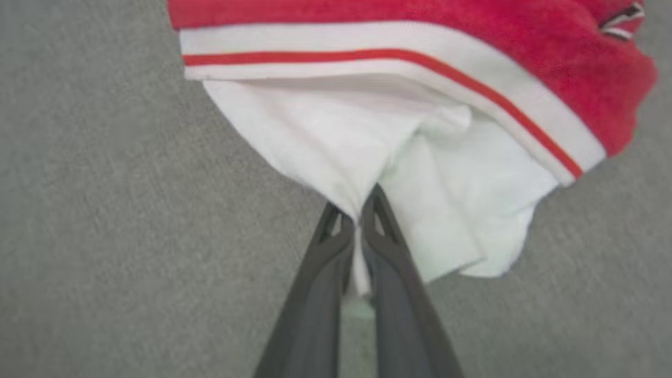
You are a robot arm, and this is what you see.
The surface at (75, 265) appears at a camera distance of 0.150 metres.
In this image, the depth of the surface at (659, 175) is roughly 0.158 metres.
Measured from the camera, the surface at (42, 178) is 0.152 metres away.
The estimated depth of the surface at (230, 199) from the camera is 0.147 metres.
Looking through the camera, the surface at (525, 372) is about 0.144 metres away.
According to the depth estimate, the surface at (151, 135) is 0.149 metres from the camera.
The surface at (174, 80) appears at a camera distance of 0.150 metres.
